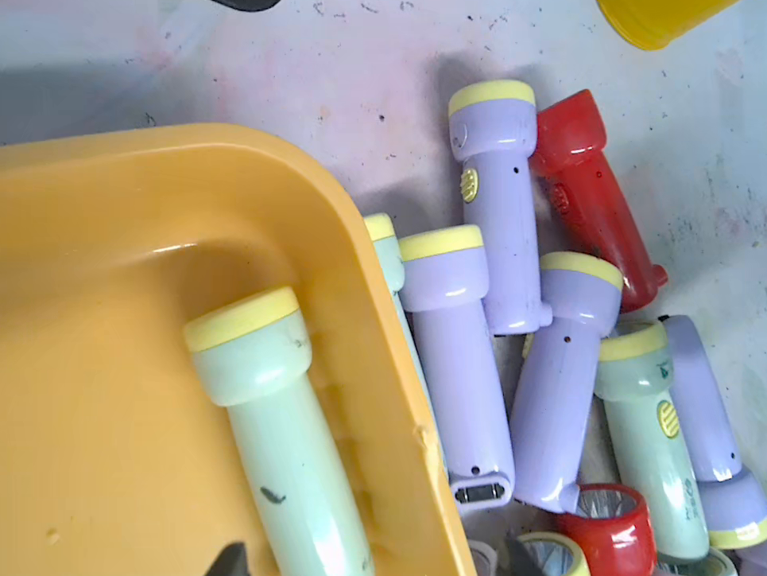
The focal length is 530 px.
If this photo were flipped upside down, would the lilac flashlight located at (582, 282) appear below the red flashlight located at (571, 162)?
A: yes
B: no
B: no
Compared with the spot now at the image centre, does the red flashlight located at (571, 162) slip out of the picture later or earlier when the camera turns left?
A: earlier
B: later
A: earlier
